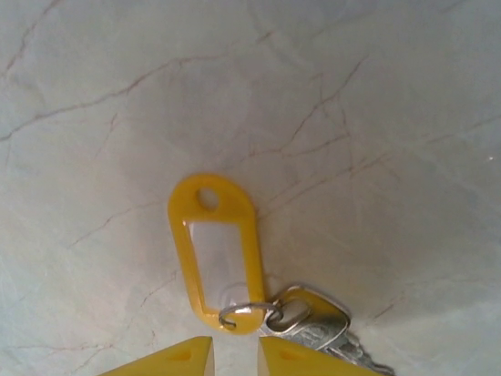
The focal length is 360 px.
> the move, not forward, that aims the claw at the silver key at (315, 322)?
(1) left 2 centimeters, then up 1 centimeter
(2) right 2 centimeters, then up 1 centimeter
(2) right 2 centimeters, then up 1 centimeter
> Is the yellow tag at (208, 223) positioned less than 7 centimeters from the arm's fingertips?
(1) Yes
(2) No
(1) Yes
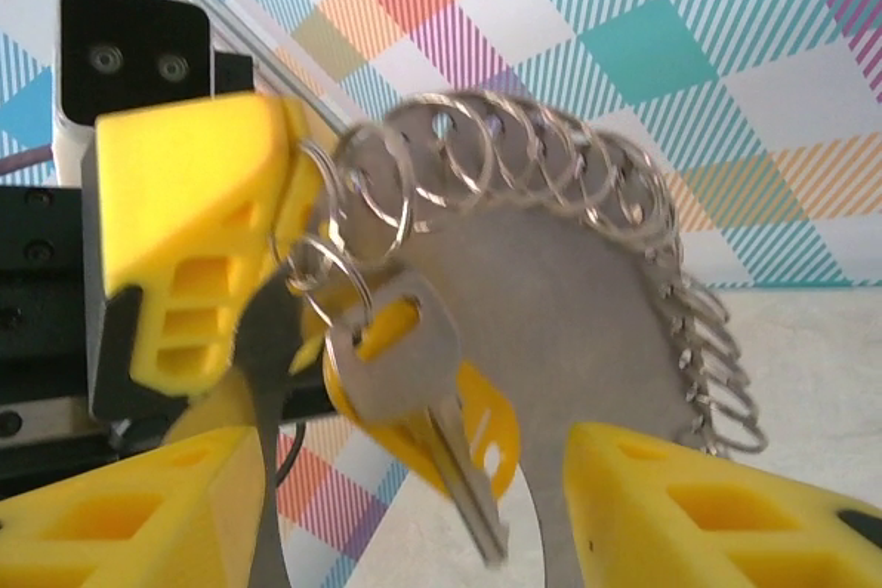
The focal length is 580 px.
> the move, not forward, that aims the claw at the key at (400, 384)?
Left 0 centimeters, then up 1 centimeter
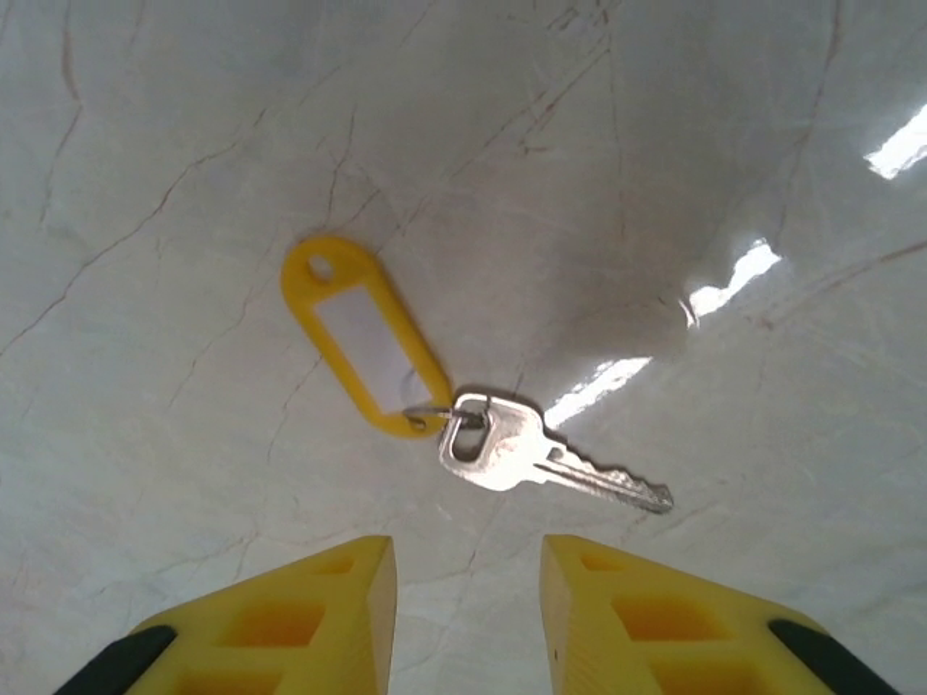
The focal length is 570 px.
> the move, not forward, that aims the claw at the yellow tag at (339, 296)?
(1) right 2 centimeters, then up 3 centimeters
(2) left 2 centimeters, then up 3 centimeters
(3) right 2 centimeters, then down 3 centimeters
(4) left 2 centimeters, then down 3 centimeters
(2) left 2 centimeters, then up 3 centimeters
